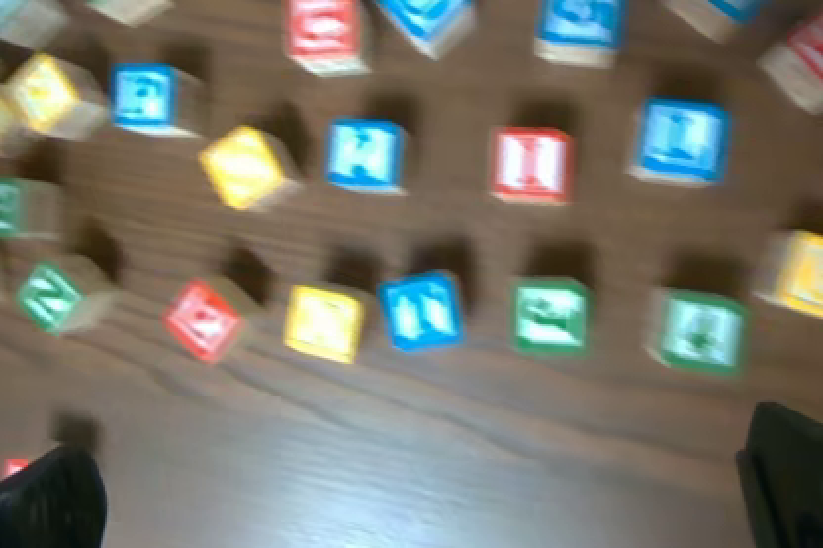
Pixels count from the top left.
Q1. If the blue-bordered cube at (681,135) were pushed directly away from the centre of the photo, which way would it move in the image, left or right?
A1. right

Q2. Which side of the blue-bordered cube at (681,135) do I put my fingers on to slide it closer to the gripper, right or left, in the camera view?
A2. right

